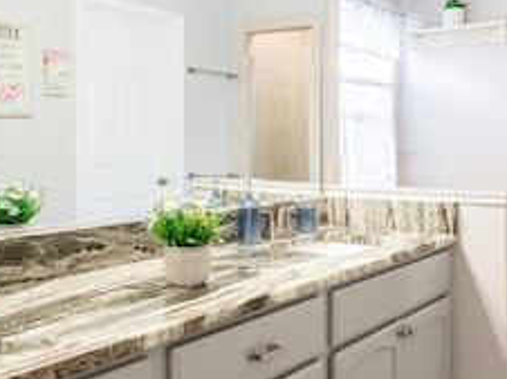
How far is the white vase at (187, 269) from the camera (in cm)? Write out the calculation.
Endpoints: (162, 266), (211, 266)
Physical size ~ 11.3 cm
Size in pixels = 211 - 162 = 49 px
Focal length ~ 700 px
Depth = focal length * physical size / size in pixels = 700 * 11.3 / 49 = 161.4 cm
